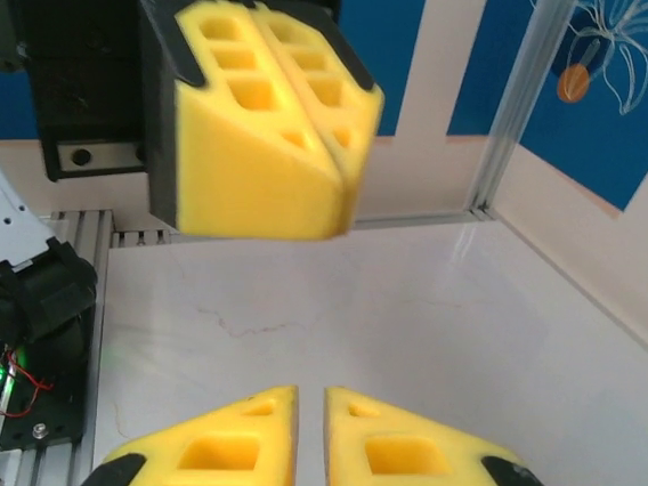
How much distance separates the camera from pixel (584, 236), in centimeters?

approximately 76.0 centimeters

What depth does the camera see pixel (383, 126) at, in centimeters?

approximately 80.1 centimeters

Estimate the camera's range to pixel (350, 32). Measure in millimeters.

approximately 683 millimeters

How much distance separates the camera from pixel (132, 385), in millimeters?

approximately 470 millimeters

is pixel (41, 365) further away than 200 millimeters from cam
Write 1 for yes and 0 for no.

1

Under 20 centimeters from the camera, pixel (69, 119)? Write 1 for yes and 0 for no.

1

